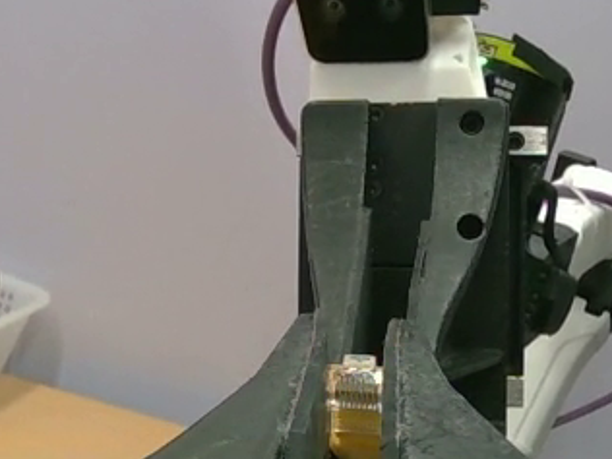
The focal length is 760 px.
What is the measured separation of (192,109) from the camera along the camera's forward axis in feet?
2.717

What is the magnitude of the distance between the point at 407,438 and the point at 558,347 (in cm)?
48.8

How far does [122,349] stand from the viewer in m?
0.903

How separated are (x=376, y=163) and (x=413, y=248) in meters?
0.028

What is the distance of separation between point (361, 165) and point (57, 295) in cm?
75.0

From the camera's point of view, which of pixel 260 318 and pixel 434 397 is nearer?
pixel 434 397

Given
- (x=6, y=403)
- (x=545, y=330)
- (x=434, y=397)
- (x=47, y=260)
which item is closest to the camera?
(x=434, y=397)

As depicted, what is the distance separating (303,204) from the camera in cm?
22.1

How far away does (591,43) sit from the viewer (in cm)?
72.9

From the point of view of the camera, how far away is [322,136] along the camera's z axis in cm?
22.8

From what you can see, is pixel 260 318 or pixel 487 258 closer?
pixel 487 258

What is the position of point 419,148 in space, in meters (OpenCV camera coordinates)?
(0.035, -0.025, 0.229)

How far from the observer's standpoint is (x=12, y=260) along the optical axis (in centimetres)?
90.2

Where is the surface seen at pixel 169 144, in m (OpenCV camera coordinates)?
(-0.145, -0.091, 0.841)

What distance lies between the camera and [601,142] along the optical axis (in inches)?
29.34

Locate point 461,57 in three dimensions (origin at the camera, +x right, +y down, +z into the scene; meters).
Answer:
(0.051, -0.056, 0.246)

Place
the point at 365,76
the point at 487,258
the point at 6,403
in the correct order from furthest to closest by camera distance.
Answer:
the point at 6,403 > the point at 365,76 > the point at 487,258

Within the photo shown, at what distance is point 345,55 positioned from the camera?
0.251 metres

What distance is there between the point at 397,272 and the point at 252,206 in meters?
0.620

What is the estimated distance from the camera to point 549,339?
53.7 centimetres

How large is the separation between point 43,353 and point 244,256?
0.272 m

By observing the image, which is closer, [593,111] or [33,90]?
[593,111]

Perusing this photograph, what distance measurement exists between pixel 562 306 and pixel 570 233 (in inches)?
2.13
